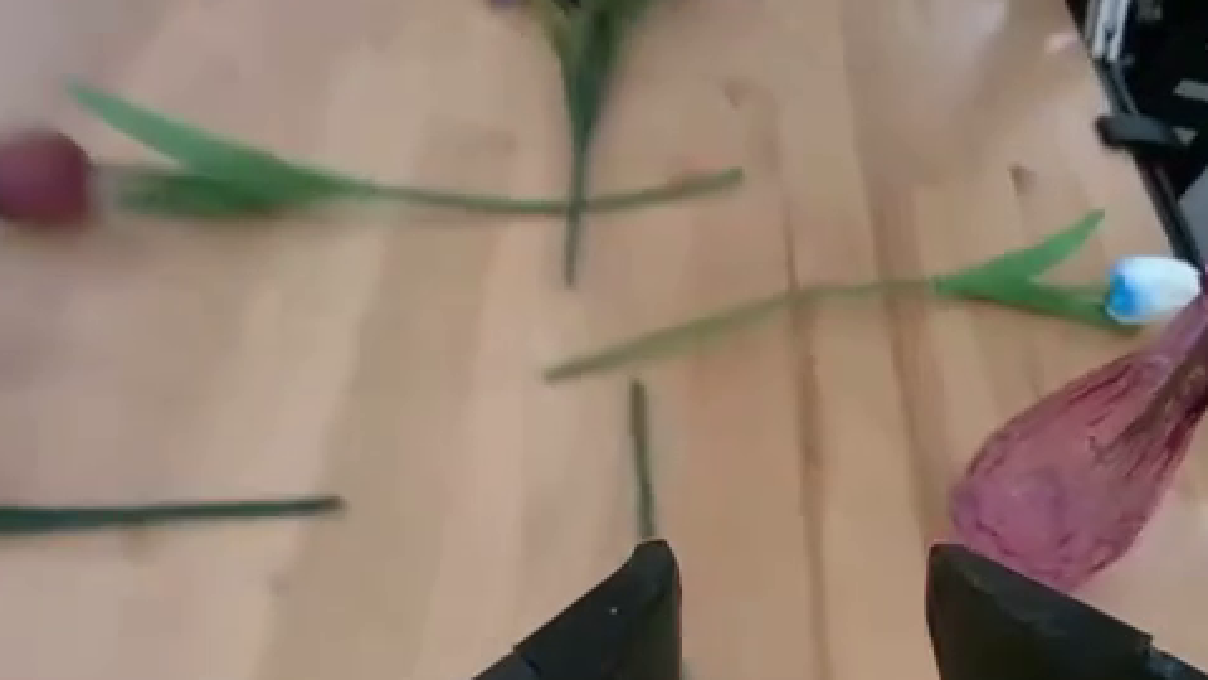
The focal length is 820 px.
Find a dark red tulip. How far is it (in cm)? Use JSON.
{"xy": [26, 172], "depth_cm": 32.0}
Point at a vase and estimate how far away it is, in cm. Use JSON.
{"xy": [1065, 479], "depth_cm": 29.2}
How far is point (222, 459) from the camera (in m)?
0.296
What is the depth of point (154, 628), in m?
0.262
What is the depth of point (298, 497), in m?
0.294
